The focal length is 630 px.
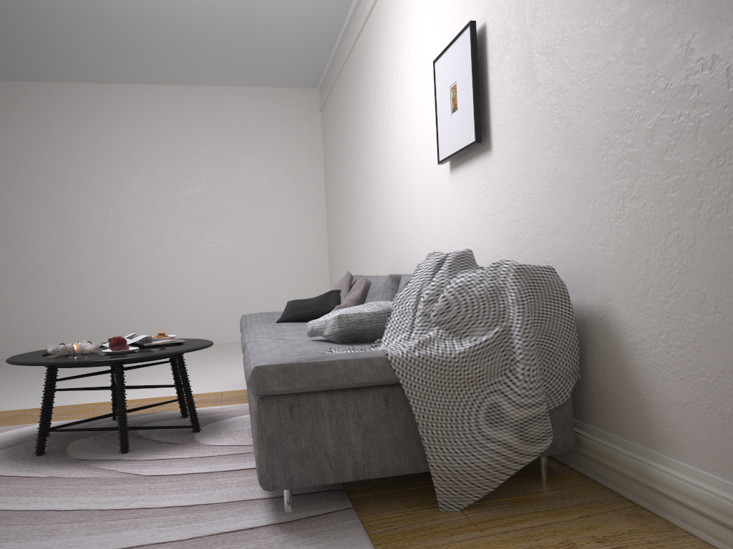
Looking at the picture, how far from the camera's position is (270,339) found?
3431mm

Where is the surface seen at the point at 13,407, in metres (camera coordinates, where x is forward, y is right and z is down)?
(4.18, -2.49, 0.87)

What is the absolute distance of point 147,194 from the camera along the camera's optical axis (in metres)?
7.71

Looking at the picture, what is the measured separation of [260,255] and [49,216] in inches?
97.3

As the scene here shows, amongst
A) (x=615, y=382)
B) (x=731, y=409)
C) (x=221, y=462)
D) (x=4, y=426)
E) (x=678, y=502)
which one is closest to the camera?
(x=731, y=409)

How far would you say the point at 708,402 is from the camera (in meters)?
1.67

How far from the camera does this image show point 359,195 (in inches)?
238

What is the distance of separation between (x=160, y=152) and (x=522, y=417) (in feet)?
22.6

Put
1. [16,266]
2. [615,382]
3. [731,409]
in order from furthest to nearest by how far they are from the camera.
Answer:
1. [16,266]
2. [615,382]
3. [731,409]

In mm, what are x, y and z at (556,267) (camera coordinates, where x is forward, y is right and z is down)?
(2420, 628, -29)

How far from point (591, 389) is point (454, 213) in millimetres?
1526

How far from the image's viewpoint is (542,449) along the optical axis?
1.99m

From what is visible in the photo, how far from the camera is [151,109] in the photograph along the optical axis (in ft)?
25.4

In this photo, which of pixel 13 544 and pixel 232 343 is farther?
pixel 232 343

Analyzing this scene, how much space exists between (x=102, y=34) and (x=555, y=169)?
17.8 feet

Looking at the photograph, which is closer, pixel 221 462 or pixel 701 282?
pixel 701 282

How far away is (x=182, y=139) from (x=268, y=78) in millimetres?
1286

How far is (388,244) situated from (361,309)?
2280 millimetres

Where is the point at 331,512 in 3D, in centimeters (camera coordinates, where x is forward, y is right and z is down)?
(198, -19, 74)

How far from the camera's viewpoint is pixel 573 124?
225 centimetres

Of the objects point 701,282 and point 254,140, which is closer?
point 701,282

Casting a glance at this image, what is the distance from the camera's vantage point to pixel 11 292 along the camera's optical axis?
7.35 metres

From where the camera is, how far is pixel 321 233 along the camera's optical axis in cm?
821
